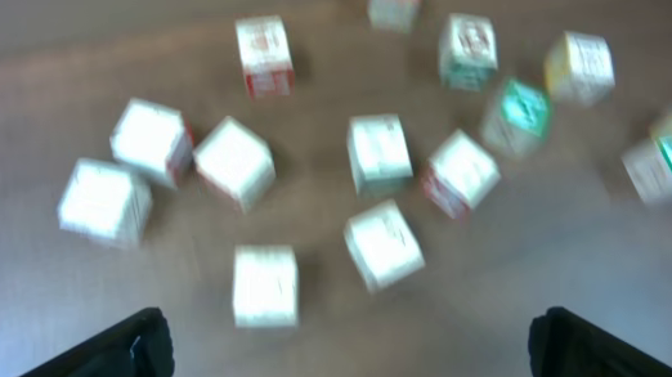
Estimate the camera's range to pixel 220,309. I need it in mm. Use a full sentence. The z-distance from the camera to pixel 220,309 is 236 mm.
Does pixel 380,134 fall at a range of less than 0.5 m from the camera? Yes.
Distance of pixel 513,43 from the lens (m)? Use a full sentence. From the viewpoint of this photo, pixel 513,43 is 0.312 m away.
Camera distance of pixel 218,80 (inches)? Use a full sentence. From where the picture was taken, pixel 218,80 is about 11.3 in away.
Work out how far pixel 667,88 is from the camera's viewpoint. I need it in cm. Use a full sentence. From the lens, pixel 667,88 is about 30.6 cm away.
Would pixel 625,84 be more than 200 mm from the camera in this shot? Yes.
